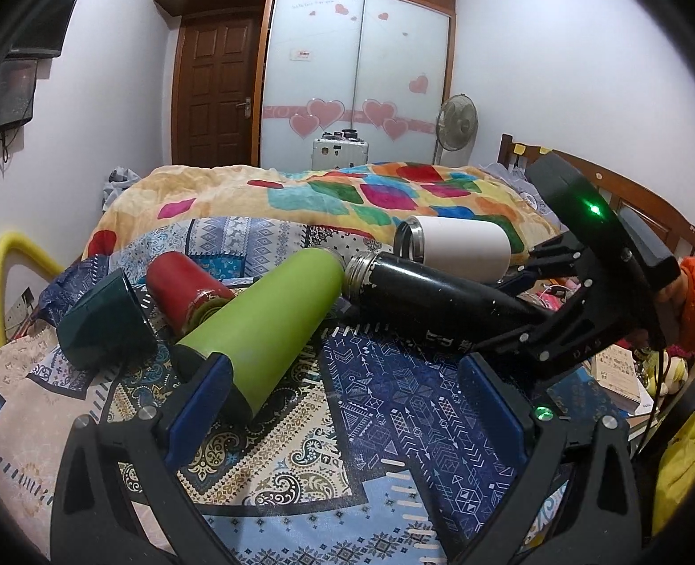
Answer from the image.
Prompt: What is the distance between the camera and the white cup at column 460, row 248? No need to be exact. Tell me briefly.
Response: The range from the camera to the white cup at column 460, row 248 is 28 cm.

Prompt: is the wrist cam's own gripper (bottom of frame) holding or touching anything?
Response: No, its jaws are open and not gripping anything.

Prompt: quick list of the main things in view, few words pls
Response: bottles and cups, bed, blanket, fan, wardrobe, door

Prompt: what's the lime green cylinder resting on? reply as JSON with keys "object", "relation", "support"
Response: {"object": "lime green cylinder", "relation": "on", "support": "patterned bedspread"}

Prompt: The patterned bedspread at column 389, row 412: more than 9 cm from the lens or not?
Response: yep

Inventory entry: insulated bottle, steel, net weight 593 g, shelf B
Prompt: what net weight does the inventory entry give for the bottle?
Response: The entry lists a net weight of 593 g.

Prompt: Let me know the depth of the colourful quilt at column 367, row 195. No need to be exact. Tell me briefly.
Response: The distance between the lens and the colourful quilt at column 367, row 195 is 73 cm.

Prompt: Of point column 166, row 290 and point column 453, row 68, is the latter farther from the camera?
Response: yep

